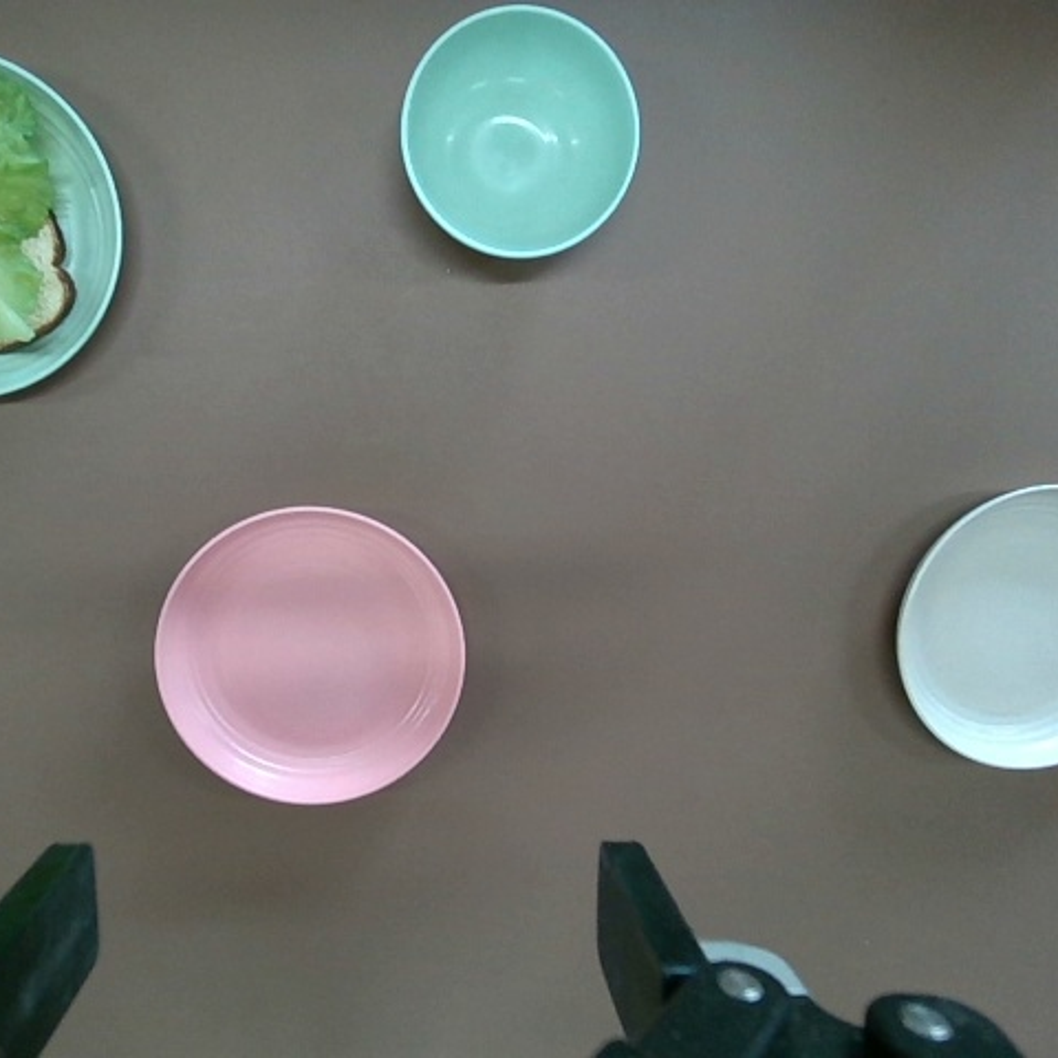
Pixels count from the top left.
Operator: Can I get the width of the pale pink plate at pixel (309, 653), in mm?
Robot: It measures about 201mm.
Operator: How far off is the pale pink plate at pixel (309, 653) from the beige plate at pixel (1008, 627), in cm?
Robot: They're about 48.1cm apart.
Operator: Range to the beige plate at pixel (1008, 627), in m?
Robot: It's about 0.585m away.
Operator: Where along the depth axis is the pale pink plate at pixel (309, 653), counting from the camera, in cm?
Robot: Looks like 57.3cm.
